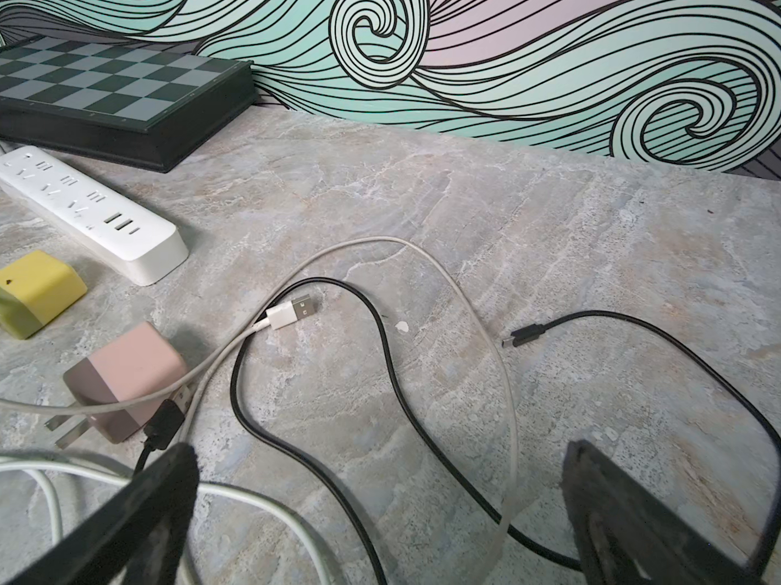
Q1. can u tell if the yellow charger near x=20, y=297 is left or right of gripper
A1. left

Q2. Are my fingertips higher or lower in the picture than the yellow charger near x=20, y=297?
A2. lower

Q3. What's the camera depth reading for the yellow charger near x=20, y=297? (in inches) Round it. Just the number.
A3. 9

